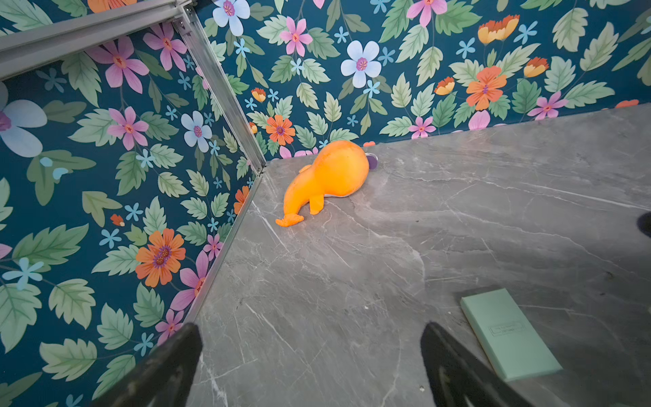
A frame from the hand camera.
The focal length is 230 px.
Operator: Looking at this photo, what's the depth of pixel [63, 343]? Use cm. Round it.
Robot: 30
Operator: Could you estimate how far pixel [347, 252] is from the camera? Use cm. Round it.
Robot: 41
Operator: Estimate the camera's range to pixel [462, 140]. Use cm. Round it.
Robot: 51
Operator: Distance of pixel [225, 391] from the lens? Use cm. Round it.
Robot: 31
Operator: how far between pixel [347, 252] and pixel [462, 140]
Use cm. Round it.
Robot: 37
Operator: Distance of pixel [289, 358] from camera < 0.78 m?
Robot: Yes.
